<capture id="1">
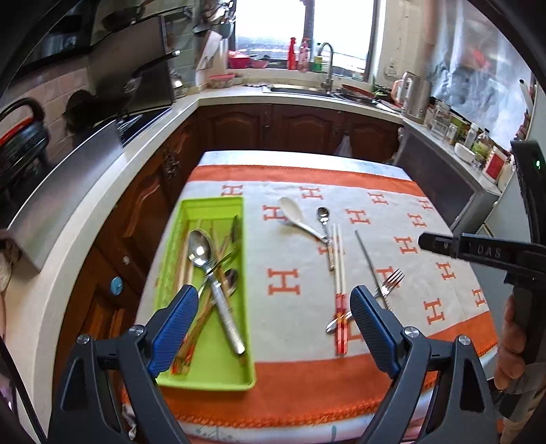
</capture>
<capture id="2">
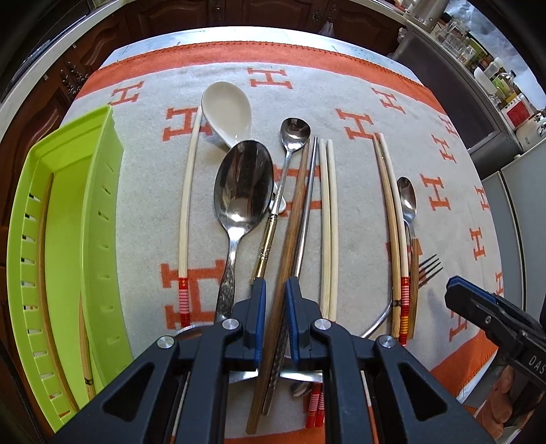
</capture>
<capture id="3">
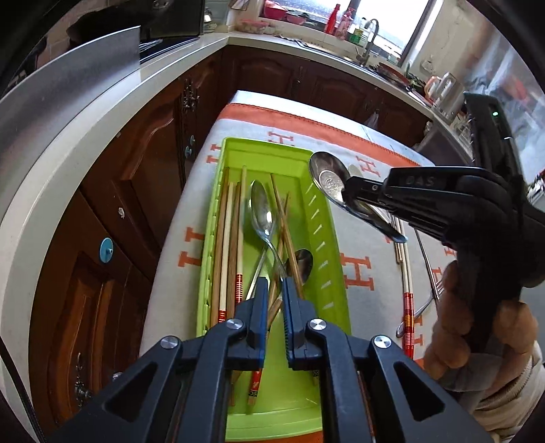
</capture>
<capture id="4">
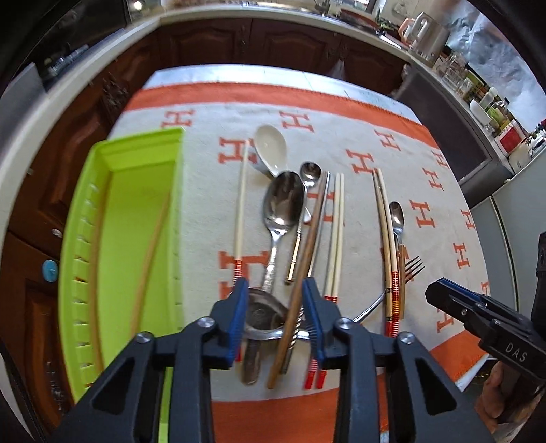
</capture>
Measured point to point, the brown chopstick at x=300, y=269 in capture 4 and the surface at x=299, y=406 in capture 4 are 5.4 inches apart.
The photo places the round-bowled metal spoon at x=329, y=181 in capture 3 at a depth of 7.3 inches.
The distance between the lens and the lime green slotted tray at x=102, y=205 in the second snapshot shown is 4.3 inches.
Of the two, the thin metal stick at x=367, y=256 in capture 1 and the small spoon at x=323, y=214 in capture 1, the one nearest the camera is the thin metal stick.
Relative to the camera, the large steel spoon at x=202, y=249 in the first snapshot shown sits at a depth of 12.4 inches.
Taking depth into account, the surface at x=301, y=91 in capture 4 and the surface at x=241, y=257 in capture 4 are 12.9 inches apart.
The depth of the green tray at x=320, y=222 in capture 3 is 8.6 inches.
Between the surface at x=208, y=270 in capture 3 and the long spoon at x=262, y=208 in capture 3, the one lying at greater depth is the long spoon at x=262, y=208 in capture 3.
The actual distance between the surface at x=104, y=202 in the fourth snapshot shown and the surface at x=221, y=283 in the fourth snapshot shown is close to 6.6 inches.
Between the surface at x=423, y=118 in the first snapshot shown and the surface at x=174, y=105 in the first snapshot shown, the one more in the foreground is the surface at x=174, y=105 in the first snapshot shown.
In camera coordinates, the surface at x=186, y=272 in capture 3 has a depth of 7.4 inches.
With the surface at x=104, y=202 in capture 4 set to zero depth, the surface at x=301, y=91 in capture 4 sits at 5.6 inches.
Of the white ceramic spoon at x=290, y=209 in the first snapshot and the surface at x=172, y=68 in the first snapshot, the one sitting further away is the surface at x=172, y=68 in the first snapshot.
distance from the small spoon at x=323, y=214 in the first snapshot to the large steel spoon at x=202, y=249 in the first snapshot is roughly 9.4 inches
